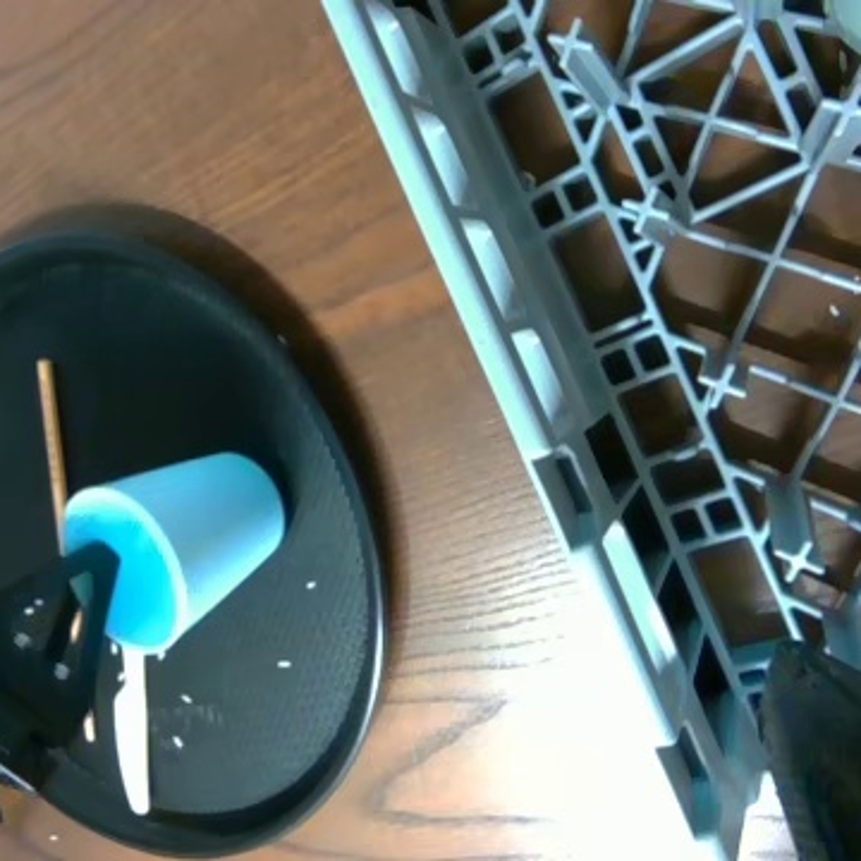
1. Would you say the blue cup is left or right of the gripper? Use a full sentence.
To bring the tool in line with the blue cup, nudge it left.
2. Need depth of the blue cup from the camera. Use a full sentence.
The depth of the blue cup is 33.1 cm.
